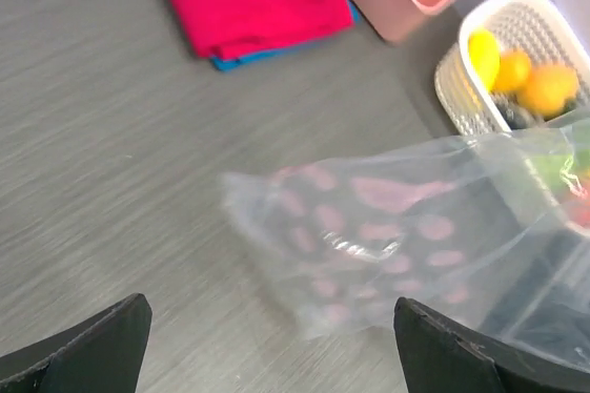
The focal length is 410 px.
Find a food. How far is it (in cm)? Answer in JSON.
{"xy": [551, 84], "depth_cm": 59.8}
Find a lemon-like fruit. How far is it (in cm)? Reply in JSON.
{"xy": [514, 63], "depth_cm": 60.0}
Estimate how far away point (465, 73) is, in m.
0.53
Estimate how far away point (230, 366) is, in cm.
44.2
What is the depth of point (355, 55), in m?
0.58
